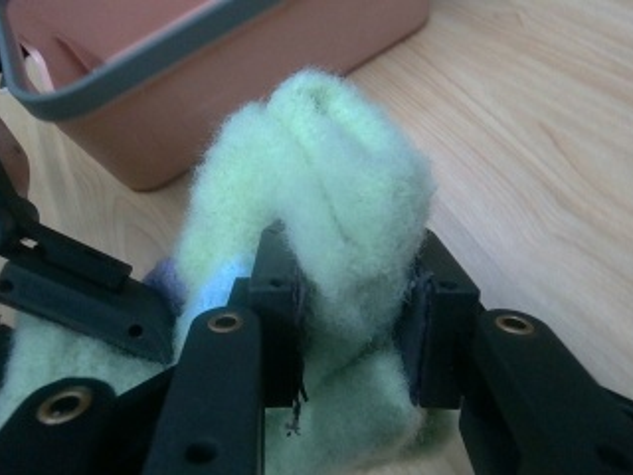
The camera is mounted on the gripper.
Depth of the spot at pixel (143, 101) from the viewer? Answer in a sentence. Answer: It's about 22.1 centimetres away.
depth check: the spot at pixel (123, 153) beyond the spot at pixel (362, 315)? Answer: yes
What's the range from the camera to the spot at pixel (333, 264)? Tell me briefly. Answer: Looks like 8.0 centimetres.
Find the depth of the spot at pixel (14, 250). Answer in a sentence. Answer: It's 7.9 centimetres away.
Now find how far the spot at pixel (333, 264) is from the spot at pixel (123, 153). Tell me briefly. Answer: 20.5 centimetres
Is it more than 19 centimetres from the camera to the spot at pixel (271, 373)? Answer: no
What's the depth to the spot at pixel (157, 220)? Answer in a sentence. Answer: The spot at pixel (157, 220) sits about 26.4 centimetres away.
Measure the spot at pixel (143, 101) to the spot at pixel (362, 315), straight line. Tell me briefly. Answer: Straight line: 19.0 centimetres.
